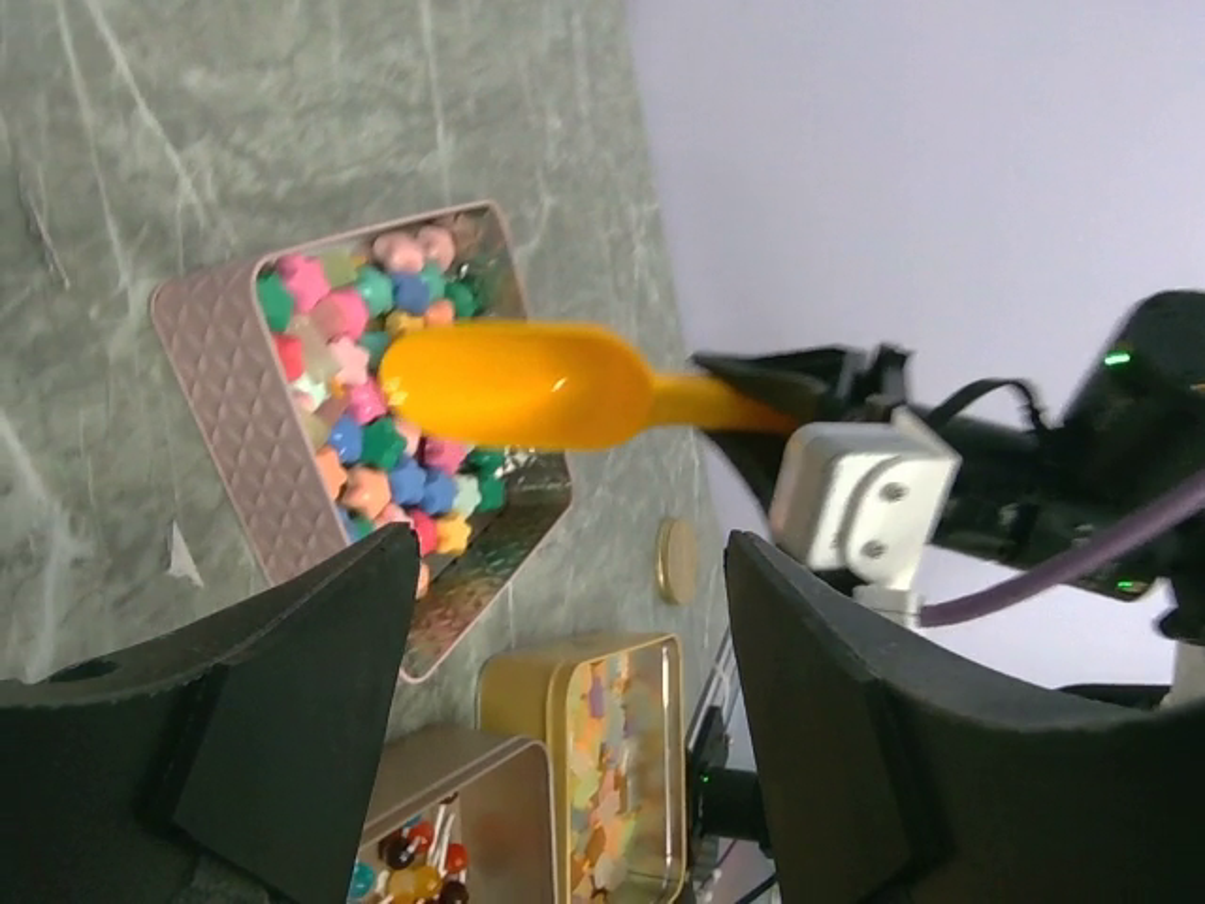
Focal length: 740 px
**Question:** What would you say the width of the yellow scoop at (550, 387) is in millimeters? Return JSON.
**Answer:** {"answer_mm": 55}

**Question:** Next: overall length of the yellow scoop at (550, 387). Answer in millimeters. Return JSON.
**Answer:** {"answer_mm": 163}

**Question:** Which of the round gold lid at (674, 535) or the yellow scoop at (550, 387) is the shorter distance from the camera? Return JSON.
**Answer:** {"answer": "yellow scoop"}

